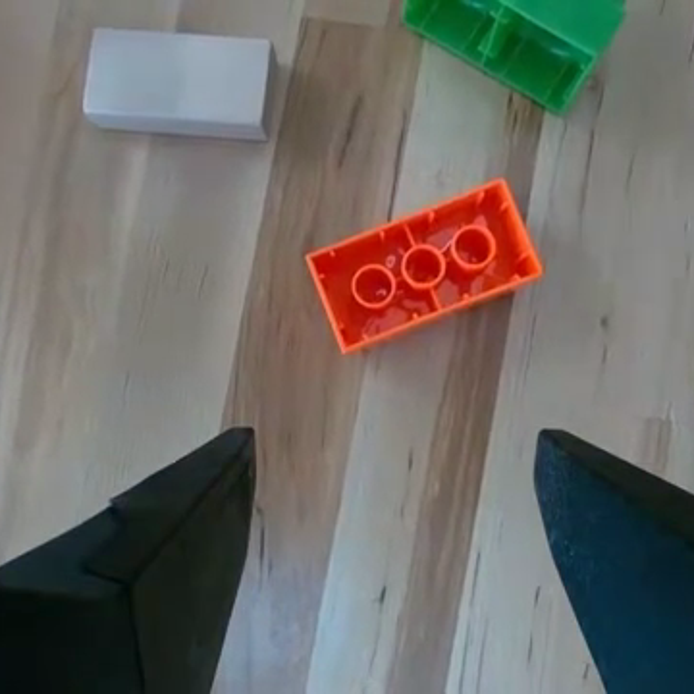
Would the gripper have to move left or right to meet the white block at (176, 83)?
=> left
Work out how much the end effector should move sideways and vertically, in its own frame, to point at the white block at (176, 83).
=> left by 6.7 centimeters, then up by 6.9 centimeters
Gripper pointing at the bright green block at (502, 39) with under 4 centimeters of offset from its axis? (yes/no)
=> no
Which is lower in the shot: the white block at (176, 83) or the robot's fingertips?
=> the robot's fingertips
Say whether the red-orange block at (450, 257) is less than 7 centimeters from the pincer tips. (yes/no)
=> no
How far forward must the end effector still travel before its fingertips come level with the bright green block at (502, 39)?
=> 12.6 centimeters
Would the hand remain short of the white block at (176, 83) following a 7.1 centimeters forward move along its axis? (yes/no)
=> yes
